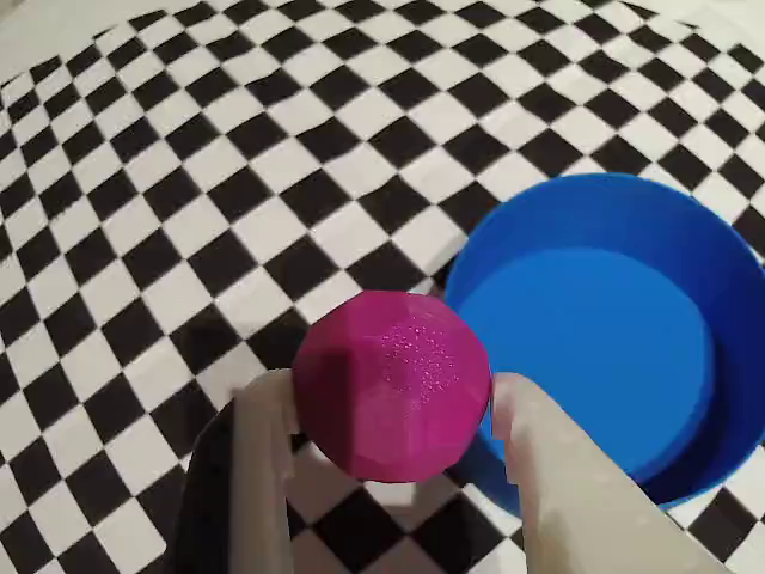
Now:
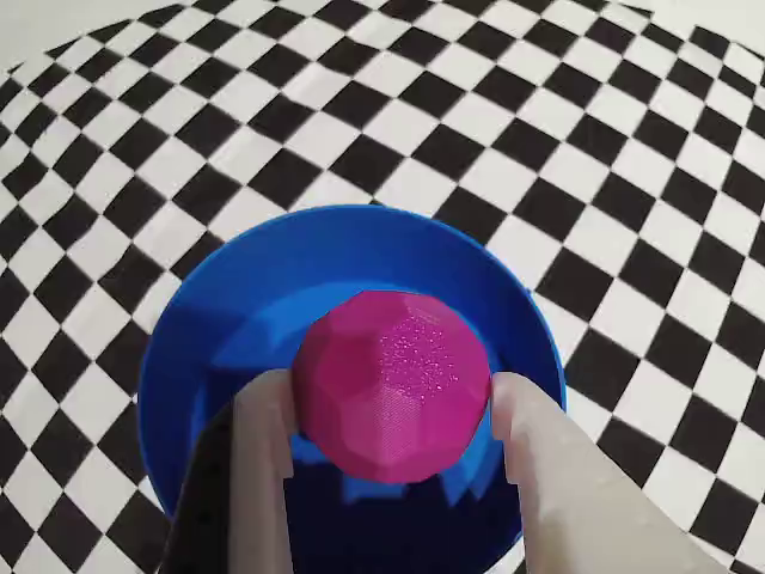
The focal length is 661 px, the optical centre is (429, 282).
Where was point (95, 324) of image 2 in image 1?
[350, 236]
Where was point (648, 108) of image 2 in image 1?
out of view
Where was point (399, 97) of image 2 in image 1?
[648, 113]
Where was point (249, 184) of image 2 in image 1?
[519, 150]
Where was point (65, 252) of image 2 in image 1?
[321, 166]
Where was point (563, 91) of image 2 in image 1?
out of view
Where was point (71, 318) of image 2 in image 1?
[322, 226]
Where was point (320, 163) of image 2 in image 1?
[582, 149]
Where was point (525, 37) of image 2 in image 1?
[743, 90]
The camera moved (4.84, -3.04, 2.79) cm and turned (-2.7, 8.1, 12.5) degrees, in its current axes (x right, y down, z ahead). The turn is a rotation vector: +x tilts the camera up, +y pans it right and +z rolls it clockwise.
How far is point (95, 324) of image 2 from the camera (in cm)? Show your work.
Match in image 1: (350, 236)
Lens distortion: too large to triangulate
Depth by eye ≈ 19.1 cm
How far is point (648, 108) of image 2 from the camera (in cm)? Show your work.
Match in image 1: out of view, so can't triangulate
Depth by eye ≈ 24.1 cm
